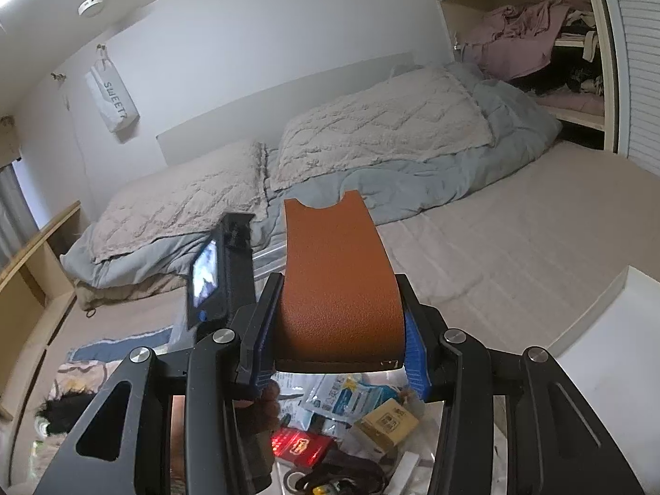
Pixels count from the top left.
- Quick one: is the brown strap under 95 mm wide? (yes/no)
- Yes
